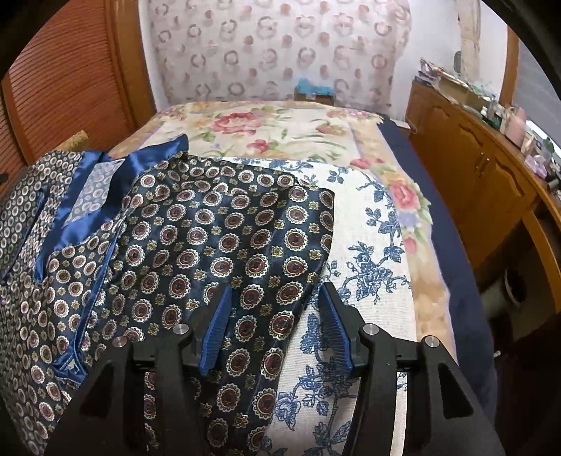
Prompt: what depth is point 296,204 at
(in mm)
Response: 148 millimetres

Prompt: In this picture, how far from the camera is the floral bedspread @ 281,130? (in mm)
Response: 842 millimetres

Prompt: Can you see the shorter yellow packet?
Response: no

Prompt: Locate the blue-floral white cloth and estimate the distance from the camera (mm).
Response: 358,267, 132 millimetres

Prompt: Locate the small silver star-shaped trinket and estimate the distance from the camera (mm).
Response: not found

